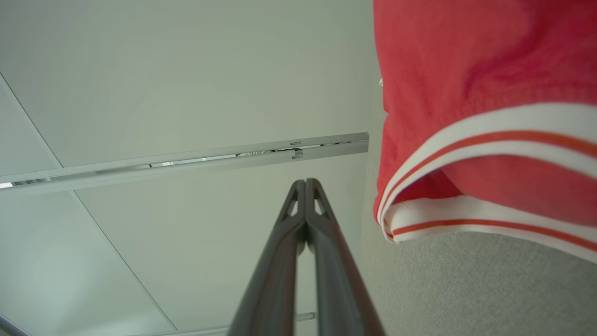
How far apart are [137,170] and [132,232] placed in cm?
34.9

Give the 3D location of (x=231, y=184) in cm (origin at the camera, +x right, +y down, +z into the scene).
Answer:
(-22.5, 6.1, 79.5)

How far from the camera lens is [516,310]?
0.506 feet

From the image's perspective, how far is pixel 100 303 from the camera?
1078 millimetres

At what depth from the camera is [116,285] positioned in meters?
1.017

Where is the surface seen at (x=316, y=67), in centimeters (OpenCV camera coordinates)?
(5.4, -27.1, 63.3)

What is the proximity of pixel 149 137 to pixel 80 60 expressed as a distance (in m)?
0.250

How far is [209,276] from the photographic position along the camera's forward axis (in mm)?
1037

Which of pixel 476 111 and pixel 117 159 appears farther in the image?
pixel 117 159

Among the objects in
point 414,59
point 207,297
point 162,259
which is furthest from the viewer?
point 207,297

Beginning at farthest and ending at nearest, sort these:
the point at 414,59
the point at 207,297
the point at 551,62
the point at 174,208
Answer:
the point at 207,297, the point at 174,208, the point at 414,59, the point at 551,62

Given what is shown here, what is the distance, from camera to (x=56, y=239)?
0.845 m

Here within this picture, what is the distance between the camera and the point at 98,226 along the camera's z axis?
2.737 ft

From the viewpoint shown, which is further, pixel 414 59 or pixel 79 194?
pixel 79 194

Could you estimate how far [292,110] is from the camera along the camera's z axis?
27.24 inches

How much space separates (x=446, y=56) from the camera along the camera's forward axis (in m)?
0.102

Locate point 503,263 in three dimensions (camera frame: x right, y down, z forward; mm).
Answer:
(152, 72, 163)

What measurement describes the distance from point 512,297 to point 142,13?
2.606 ft

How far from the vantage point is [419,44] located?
4.49 inches

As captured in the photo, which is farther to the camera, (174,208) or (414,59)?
(174,208)

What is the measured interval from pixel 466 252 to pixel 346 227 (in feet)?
2.506

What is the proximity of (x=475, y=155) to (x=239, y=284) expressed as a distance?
3.894 feet

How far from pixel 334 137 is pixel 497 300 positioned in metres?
0.613
